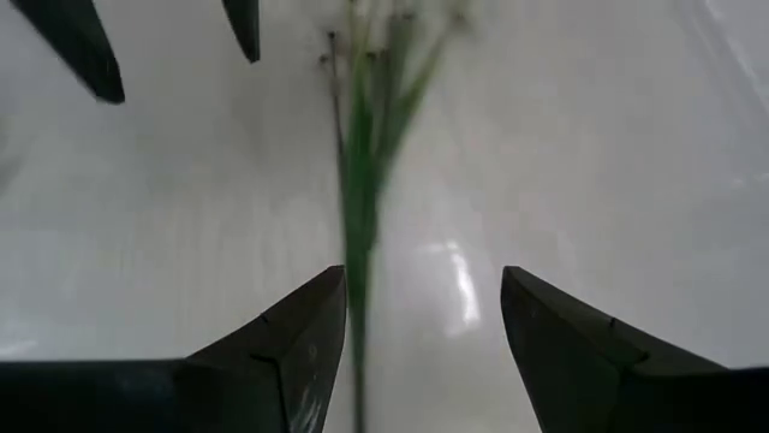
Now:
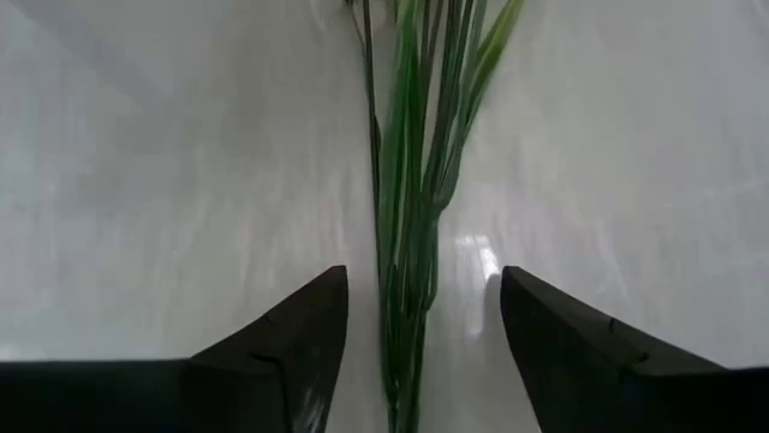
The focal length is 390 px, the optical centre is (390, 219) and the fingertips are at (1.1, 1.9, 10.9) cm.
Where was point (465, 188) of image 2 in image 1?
[411, 197]
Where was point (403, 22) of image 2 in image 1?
[355, 78]
